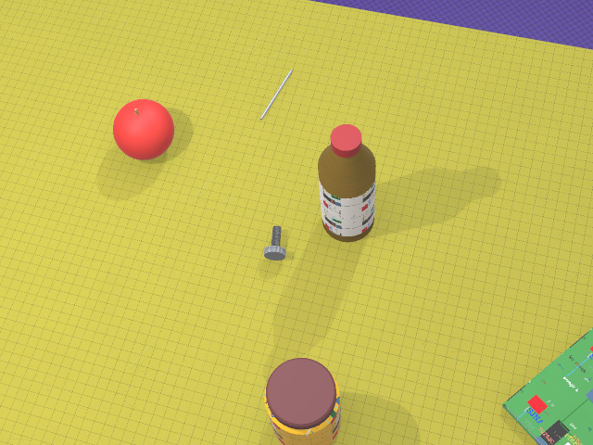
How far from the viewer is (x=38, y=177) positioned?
1100 mm

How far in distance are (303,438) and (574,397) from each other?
0.28 metres

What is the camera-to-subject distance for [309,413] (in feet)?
2.77

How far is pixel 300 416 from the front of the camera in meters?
0.84

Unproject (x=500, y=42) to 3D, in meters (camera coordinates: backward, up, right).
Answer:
(-1.145, 0.219, 0.248)

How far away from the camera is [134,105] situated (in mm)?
1061

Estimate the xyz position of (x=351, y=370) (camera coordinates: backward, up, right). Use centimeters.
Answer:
(-97.3, -15.4, 5.7)

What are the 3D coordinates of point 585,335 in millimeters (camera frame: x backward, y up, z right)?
(-965, -115, 295)

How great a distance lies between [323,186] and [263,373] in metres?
0.21

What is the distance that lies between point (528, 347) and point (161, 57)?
56.3cm

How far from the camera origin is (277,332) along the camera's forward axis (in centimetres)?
99.6

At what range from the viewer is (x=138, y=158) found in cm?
107.1

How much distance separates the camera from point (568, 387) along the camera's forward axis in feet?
3.09

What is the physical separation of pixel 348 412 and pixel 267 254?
19.2 cm

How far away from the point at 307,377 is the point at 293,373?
0.01 m

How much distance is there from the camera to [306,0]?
1.19 metres

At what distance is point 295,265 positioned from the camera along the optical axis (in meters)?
1.03
